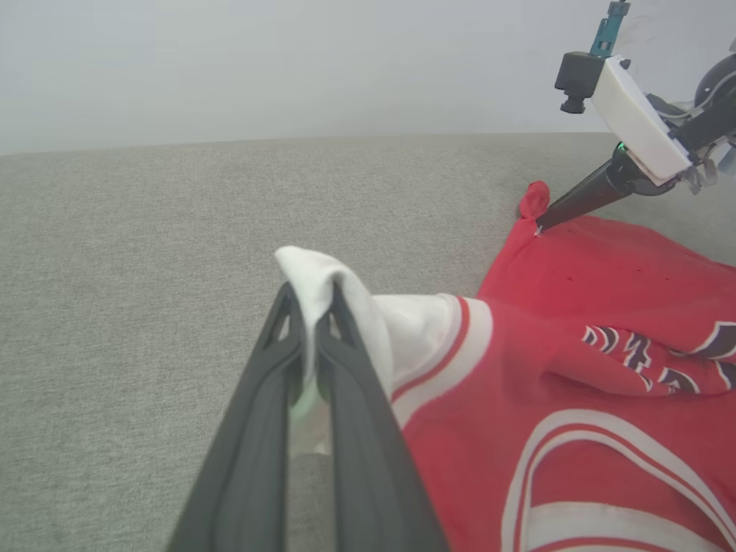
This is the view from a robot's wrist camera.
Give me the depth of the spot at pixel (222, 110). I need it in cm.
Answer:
Close to 55.9 cm.
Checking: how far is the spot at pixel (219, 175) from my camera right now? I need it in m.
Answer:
Depth: 0.344 m.
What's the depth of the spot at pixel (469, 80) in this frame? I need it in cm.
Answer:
Estimated at 65.0 cm.
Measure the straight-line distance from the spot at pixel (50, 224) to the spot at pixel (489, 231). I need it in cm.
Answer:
It comes to 35.6 cm.
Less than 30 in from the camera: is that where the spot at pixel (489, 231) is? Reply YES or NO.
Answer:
YES
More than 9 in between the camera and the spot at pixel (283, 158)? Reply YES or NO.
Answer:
YES
